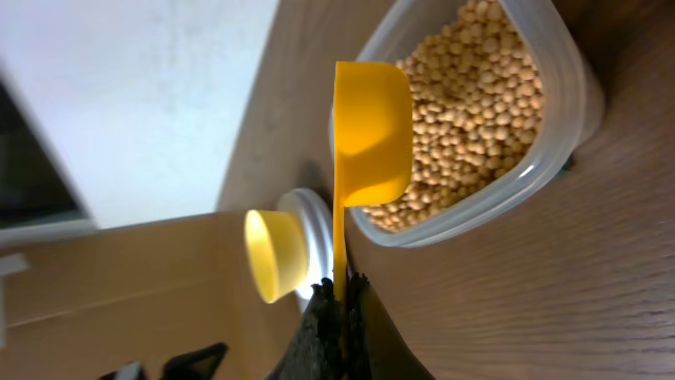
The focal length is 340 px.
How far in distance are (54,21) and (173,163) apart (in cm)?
41.6

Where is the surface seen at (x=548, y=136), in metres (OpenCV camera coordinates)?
(0.079, -0.019, 0.125)

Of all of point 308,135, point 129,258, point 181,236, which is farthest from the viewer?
point 181,236

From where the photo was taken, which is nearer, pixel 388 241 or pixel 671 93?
pixel 671 93

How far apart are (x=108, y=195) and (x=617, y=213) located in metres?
1.02

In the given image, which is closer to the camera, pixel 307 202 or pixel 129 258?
pixel 307 202

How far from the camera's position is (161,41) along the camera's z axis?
19.77 inches

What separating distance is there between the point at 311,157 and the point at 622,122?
1.138 feet

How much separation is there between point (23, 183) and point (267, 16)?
2.681 ft

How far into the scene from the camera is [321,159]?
0.44 m

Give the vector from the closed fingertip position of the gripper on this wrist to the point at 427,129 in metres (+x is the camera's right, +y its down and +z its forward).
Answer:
(0.055, -0.069, 0.106)

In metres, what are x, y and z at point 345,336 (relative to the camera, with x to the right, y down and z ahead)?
(0.002, 0.031, 0.071)

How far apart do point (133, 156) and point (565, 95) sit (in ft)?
2.70

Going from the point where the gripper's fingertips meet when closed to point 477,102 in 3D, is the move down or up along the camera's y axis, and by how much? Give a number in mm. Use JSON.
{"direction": "up", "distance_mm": 80}

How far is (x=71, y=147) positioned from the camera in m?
0.67

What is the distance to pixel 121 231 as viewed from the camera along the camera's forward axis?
108.6 centimetres

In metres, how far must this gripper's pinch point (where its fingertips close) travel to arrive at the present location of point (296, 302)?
0.52

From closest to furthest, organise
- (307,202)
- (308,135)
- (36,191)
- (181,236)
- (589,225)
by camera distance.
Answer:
(589,225)
(307,202)
(308,135)
(36,191)
(181,236)

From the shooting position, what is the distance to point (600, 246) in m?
0.18

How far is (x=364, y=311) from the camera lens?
0.07 m

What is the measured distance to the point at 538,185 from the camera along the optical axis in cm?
13.5

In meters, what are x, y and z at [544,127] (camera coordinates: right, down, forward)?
(0.078, -0.023, 0.126)

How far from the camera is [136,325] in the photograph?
39.40 inches

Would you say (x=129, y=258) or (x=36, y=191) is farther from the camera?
(x=129, y=258)

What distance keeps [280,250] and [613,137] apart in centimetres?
31.3

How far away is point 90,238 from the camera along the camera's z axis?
1.04m

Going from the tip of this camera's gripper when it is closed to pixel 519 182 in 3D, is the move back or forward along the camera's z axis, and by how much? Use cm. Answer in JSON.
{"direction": "forward", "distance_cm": 4.4}
